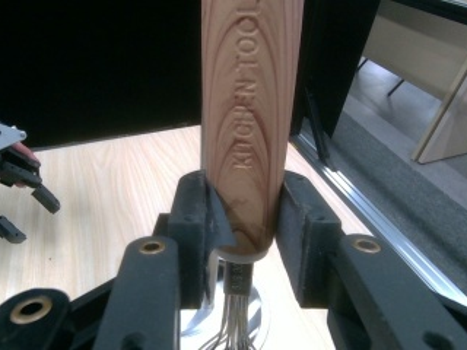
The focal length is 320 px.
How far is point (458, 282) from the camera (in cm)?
105.4
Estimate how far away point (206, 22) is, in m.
0.080
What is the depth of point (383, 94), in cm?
202.5
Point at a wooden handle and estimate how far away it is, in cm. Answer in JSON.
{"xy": [250, 26], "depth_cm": 7.5}
